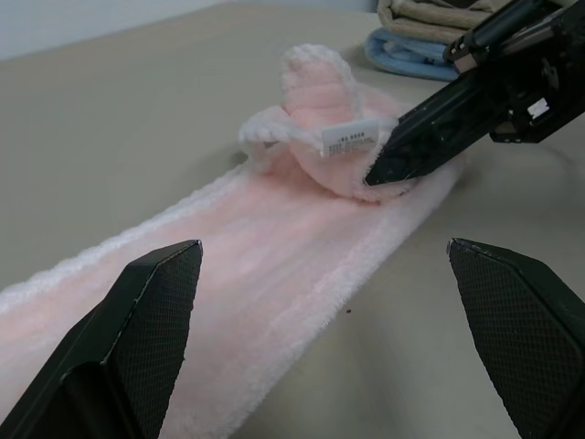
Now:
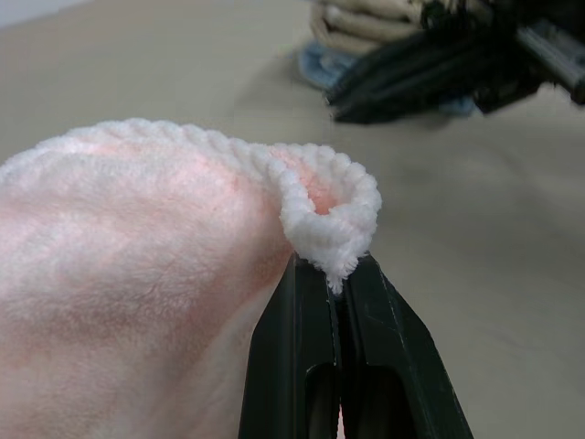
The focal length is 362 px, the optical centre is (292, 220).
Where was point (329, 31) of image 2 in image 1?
[394, 18]
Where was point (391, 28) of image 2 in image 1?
[448, 13]
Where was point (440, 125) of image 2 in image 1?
hidden
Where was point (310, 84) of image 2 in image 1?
[373, 66]
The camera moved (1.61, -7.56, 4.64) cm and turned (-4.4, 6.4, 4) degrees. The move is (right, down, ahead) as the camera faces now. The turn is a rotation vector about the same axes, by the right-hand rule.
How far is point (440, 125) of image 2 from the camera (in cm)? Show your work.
Match in image 1: hidden, so can't triangulate
Depth: about 27.5 cm
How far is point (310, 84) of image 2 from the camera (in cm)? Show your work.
Match in image 1: (373, 66)
Lens distortion: small
With the camera's turn undone = (373, 66) rotated by (4.4, -6.4, -4) degrees = (322, 31)
Shift in y = 31 - 84 = -53 px
Pixels from centre = 31 - 220 = -189 px
Depth = (focal length * move down - pixels from centre * move ahead) / shift = (362 * (-7.56) - (-189) * 4.64) / (-53) = (-2736.72 - (-876.96)) / (-53) = -1859.76 / (-53) = 35.1 cm
